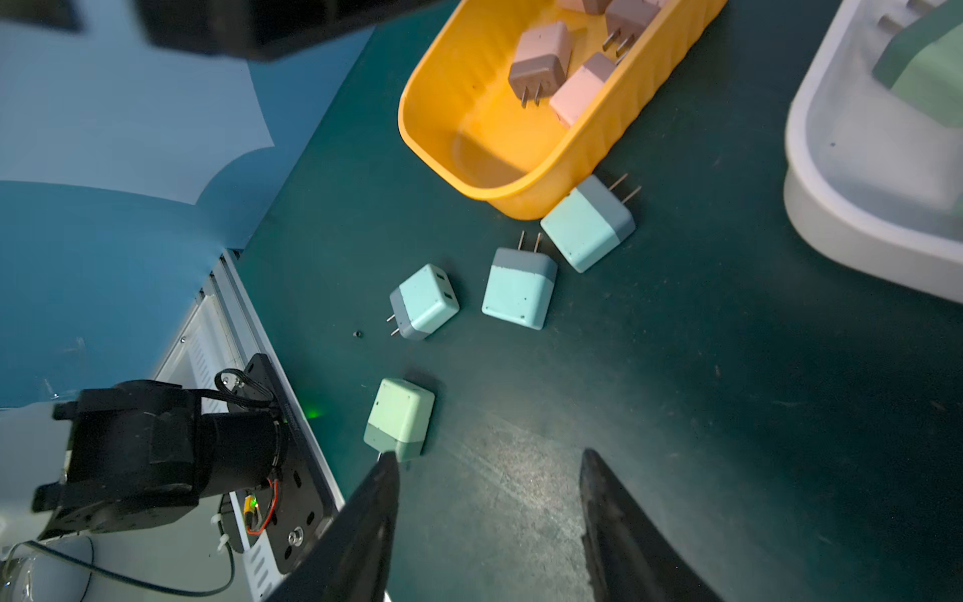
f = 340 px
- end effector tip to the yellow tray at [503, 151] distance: 25.4 cm
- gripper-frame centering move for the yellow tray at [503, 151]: right by 1.3 cm and up by 5.5 cm
